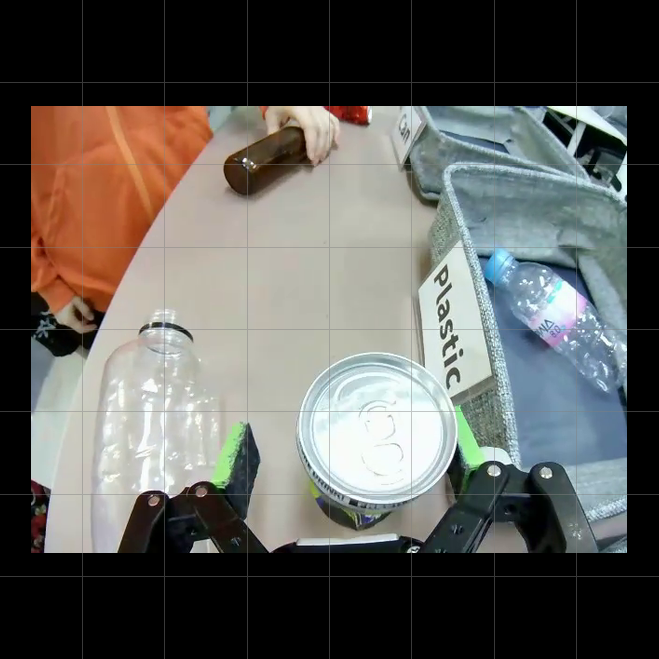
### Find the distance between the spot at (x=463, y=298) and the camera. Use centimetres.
I'd estimate 21.1 centimeters.

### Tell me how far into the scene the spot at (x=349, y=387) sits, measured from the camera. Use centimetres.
About 11.4 centimeters.

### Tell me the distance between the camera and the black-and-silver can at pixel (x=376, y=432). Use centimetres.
Roughly 10.6 centimeters from the viewpoint.

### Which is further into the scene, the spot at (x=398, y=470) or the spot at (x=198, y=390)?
The spot at (x=198, y=390) is further.

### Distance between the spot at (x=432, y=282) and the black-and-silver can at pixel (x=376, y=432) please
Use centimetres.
approx 19.0 centimeters

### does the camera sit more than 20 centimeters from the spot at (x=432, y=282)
Yes

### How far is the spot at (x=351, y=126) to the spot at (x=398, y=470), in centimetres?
I'd say 54.7 centimeters.

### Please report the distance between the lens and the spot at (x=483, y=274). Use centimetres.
That's 28.3 centimeters.

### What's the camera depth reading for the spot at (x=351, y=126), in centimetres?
I'd estimate 48.7 centimeters.

